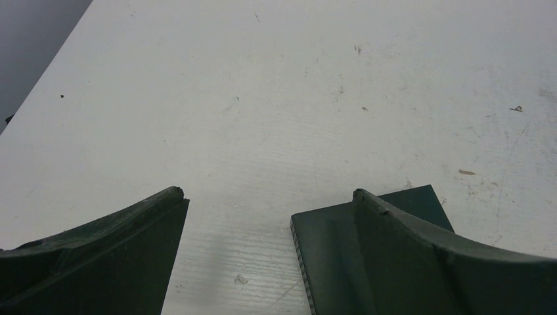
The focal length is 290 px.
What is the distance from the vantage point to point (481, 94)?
0.264m

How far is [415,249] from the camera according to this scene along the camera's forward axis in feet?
0.262

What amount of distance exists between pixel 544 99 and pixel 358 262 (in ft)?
0.819

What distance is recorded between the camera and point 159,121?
0.820 feet

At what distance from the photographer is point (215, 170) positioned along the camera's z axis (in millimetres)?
228

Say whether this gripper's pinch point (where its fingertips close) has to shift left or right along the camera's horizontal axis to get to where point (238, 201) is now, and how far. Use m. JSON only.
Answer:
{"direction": "left", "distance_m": 0.024}

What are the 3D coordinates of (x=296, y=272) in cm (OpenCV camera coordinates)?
(1.3, 7.5, 19.3)

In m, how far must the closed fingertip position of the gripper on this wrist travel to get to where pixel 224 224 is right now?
0.073

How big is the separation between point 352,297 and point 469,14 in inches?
13.28

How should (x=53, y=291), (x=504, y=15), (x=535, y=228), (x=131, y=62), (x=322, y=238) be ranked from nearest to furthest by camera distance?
(x=53, y=291) → (x=322, y=238) → (x=535, y=228) → (x=131, y=62) → (x=504, y=15)

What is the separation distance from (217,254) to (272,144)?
0.098 metres

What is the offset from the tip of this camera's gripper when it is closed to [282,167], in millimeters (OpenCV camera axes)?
(9, -12, 80)

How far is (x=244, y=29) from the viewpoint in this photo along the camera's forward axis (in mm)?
305

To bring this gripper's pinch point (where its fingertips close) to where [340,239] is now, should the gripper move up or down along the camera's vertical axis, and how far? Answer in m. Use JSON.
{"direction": "down", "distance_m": 0.033}

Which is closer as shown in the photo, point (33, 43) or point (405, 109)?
point (405, 109)

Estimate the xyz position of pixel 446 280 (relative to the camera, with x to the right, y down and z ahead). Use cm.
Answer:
(3.9, 2.8, 6.5)

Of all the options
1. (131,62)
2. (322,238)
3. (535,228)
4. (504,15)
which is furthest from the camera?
(504,15)

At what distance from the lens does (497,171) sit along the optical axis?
0.747ft

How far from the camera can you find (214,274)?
192 millimetres

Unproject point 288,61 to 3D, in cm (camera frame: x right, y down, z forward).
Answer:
(1.1, -9.9, 28.3)

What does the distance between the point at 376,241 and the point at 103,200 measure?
0.202 metres

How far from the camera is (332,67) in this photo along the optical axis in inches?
11.02

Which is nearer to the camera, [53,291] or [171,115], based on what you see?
[53,291]

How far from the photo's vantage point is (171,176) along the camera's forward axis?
22.5 cm

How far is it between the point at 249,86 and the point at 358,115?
0.105 meters

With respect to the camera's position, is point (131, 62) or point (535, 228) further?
point (131, 62)

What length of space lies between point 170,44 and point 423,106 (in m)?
0.258
